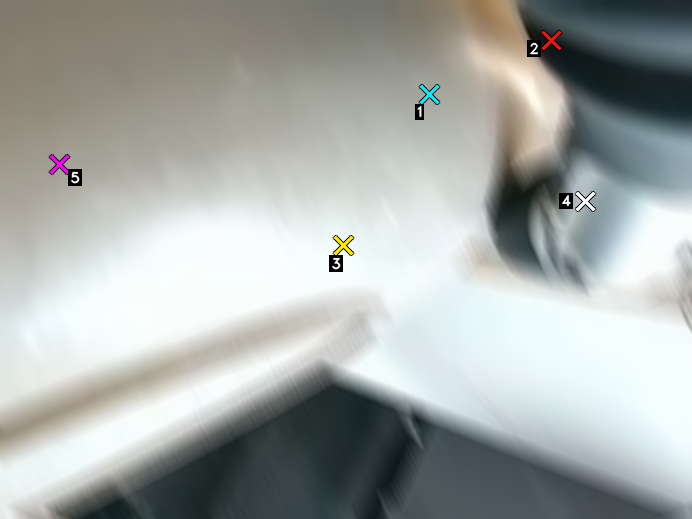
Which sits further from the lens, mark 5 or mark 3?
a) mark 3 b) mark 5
a) mark 3
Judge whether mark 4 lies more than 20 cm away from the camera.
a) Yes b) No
b) No
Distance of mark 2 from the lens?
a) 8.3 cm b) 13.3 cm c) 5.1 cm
a) 8.3 cm
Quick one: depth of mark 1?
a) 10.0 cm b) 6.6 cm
a) 10.0 cm
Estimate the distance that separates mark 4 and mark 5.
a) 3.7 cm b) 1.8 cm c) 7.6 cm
c) 7.6 cm
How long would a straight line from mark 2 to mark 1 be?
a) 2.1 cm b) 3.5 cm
a) 2.1 cm
